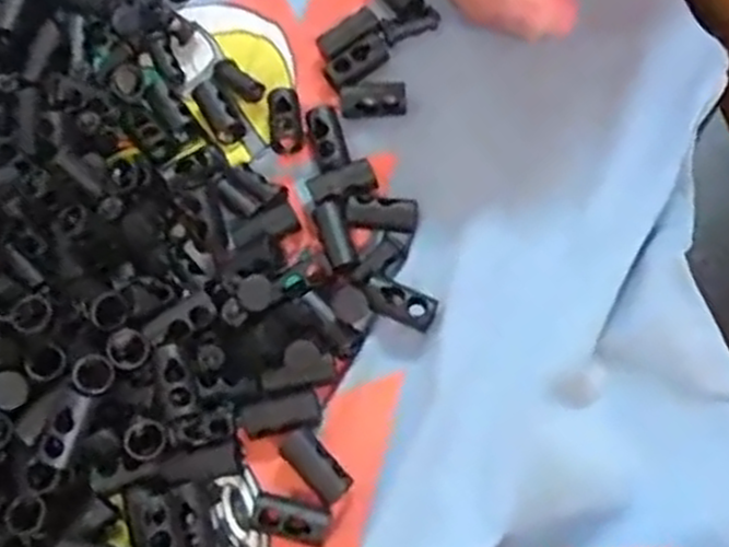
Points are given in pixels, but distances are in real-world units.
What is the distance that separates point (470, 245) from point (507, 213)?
1.4 centimetres

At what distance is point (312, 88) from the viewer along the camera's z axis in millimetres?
237

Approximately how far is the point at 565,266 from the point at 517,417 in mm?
39

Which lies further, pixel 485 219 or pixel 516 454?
pixel 485 219

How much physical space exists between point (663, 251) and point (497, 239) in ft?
0.133

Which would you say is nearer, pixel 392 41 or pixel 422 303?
pixel 422 303

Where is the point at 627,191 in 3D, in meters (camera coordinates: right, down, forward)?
(0.067, -0.021, 0.209)

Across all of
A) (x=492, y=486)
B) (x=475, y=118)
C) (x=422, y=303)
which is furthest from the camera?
(x=475, y=118)

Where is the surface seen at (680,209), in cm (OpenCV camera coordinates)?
(7.9, -1.6, 20.5)

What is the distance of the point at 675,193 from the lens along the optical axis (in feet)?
0.678

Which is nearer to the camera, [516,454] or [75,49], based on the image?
[516,454]

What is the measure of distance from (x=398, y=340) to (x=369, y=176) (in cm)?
4.5

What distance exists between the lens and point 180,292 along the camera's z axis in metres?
0.207

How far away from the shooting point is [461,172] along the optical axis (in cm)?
22.1

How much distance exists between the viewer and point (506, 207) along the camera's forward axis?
0.213 metres

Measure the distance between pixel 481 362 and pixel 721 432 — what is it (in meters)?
0.058

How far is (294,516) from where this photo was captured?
190 mm

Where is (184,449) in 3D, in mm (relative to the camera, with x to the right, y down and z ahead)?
(-42, 41, 195)

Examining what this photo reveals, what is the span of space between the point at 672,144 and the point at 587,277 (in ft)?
0.149

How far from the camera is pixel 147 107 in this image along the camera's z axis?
0.774 ft

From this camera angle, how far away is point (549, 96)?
8.96 inches

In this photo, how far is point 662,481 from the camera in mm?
190

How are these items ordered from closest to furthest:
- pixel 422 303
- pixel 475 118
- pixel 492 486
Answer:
pixel 492 486 → pixel 422 303 → pixel 475 118
